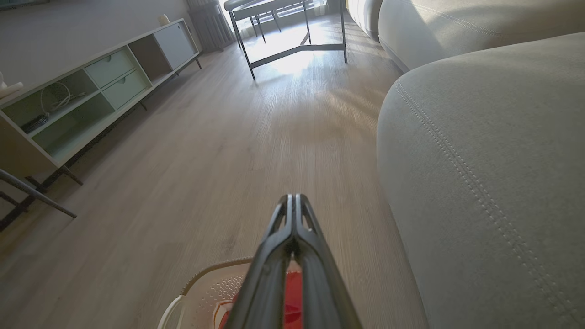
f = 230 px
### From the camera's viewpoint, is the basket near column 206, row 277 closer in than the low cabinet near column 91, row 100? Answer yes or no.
Yes.

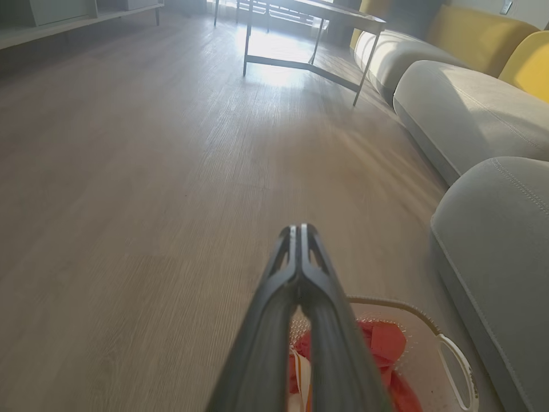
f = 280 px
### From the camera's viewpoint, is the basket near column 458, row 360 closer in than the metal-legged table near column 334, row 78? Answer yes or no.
Yes.

